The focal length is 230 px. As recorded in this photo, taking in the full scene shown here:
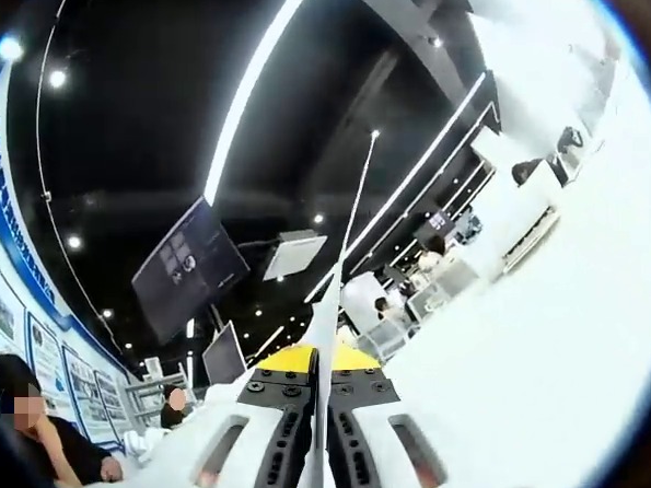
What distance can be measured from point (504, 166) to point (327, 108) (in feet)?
14.041

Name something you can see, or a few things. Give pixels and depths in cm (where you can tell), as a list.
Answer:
- single sheet (325, 337)
- dark hanging screen (185, 266): 75.1 cm

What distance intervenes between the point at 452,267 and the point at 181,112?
119.68 inches

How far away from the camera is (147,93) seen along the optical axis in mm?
1173

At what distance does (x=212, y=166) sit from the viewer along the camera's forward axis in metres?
1.659

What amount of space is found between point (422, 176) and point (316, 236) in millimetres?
2747

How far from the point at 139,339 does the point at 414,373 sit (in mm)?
4981

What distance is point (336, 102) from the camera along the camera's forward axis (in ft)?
7.374

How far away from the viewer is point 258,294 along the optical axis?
4.368 meters

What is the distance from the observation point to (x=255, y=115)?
76.20 inches

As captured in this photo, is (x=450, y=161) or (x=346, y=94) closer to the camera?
(x=346, y=94)

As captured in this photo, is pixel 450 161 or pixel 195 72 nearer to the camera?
pixel 195 72

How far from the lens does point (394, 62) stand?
204.6 cm

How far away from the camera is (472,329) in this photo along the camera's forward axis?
39.2 cm

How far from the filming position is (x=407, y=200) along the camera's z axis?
489.6 cm

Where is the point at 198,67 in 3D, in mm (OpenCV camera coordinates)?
(-1052, -1495, 1289)

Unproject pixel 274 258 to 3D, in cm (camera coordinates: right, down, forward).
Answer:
(-75.5, 21.9, 333.6)
